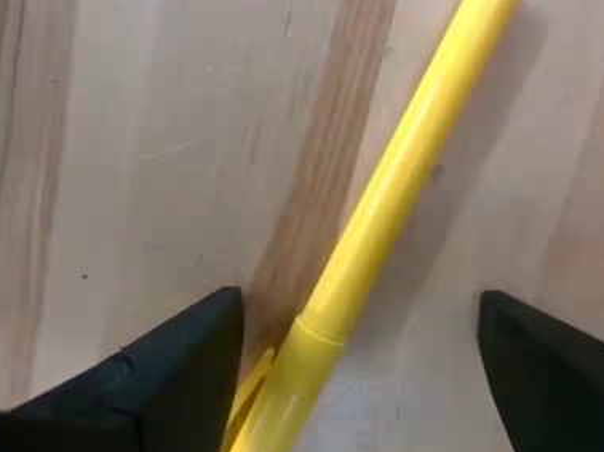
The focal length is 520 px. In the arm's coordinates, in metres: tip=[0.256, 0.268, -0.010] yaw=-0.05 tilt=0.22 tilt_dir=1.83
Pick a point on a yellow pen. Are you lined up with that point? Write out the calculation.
Yellow pen: pixel (366, 246)
Going straight down, the gripper lands at: (369, 316)
Offset right in the picture ≈ -0.001 m
Offset up in the picture ≈ 0.018 m
Picture right, in the arm's axes = (cos(yaw), sin(yaw)) = (cos(-0.05), sin(-0.05)) = (0.999, -0.050)
Picture up, in the arm's axes = (-sin(yaw), cos(yaw)) = (0.050, 0.999)
Move = offset right × picture right + offset up × picture up = -0.001 × (0.999, -0.050) + 0.018 × (0.050, 0.999) = (0.000, 0.018) m
Goal = tip + move = (0.256, 0.268) + (0.000, 0.018) = (0.256, 0.286) m
Length of the move = √(0.000² + 0.018²) = 0.018 m
Lined up (within 0.02 m)? 0.018 < 0.02, so yes
